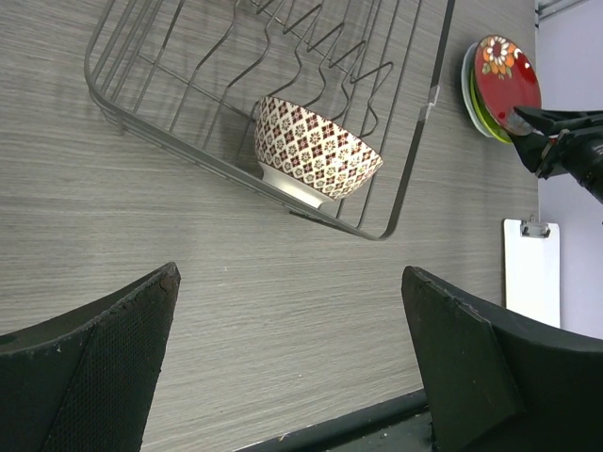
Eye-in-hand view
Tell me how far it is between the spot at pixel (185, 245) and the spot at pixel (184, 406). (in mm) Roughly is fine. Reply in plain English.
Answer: As the crow flies, the spot at pixel (185, 245) to the spot at pixel (184, 406) is 142 millimetres.
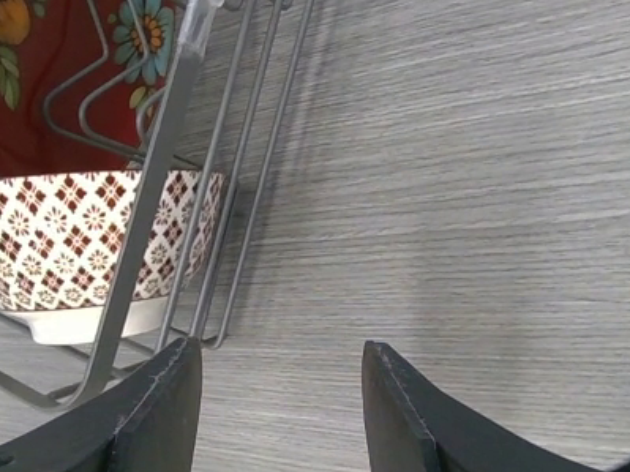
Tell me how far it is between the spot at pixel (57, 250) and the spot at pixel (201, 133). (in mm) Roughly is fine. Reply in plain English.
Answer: As the crow flies, the spot at pixel (57, 250) to the spot at pixel (201, 133) is 148 millimetres.
